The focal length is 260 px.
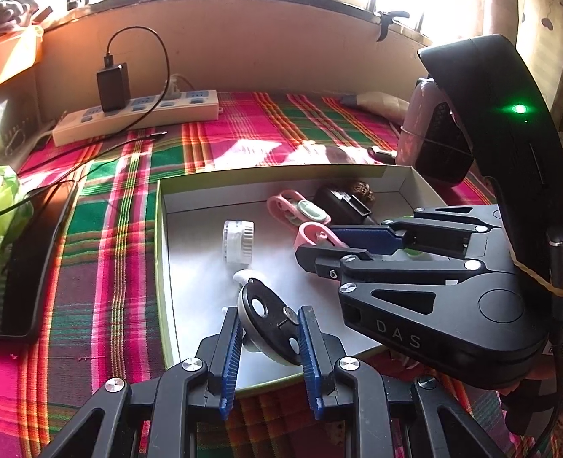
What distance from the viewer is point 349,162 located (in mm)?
295

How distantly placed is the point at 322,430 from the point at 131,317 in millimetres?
128

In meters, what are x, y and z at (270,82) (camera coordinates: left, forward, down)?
(0.018, 0.452, -0.288)

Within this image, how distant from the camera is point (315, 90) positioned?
48.4cm

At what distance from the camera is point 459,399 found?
4.72 inches

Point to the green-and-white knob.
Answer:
[413, 253]

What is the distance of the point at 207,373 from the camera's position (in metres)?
0.070

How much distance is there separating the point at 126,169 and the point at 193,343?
0.198 m

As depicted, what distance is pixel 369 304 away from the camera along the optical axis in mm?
87

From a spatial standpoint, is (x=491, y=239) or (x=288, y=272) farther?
(x=288, y=272)

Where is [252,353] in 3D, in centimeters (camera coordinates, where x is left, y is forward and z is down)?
(1.6, 13.0, 6.8)

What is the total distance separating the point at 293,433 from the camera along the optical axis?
10.3cm

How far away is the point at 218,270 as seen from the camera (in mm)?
164

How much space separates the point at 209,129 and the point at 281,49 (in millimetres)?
256

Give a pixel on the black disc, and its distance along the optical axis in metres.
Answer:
(269, 324), 0.105 metres

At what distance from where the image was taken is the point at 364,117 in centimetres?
43.8

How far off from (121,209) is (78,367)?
0.435 ft

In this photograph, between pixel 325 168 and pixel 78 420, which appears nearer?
pixel 78 420

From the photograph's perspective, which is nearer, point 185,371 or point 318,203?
point 185,371
